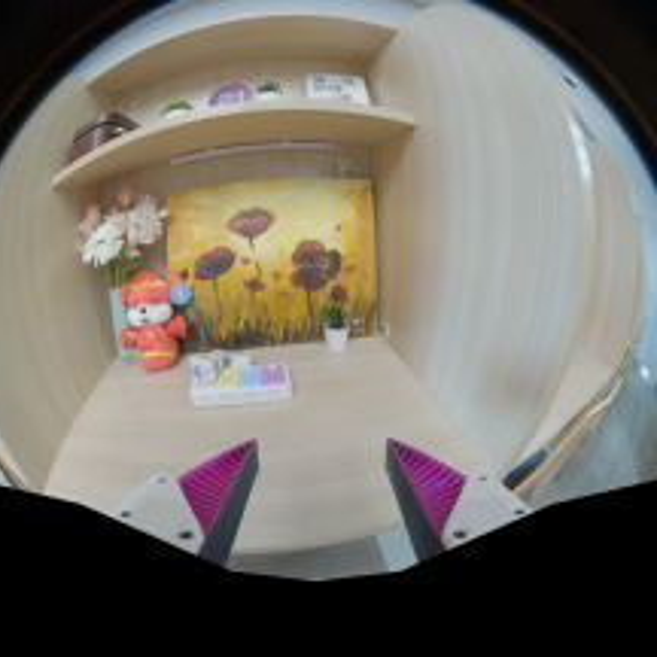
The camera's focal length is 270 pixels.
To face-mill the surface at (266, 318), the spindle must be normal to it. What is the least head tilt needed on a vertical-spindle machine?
79 degrees
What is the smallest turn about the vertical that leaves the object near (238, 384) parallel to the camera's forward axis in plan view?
78 degrees
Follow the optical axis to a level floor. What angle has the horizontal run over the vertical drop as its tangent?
65 degrees
